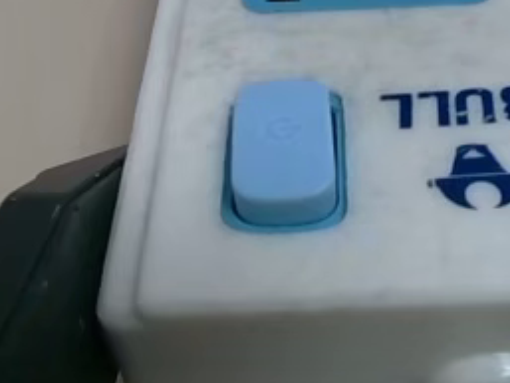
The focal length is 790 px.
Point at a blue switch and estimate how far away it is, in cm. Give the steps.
Pixel: (282, 163)
Endpoints: (231, 152), (336, 152)
Size in pixels = 336 - 231 = 105 px
Physical size ≈ 1.0 cm
Depth = focal length · physical size / size in pixels = 790 · 1.0 / 105 = 7.5 cm
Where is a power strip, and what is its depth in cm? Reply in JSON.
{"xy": [387, 223], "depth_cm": 7.6}
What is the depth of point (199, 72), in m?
0.092
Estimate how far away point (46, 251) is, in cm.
7.1
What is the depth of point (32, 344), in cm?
6.6
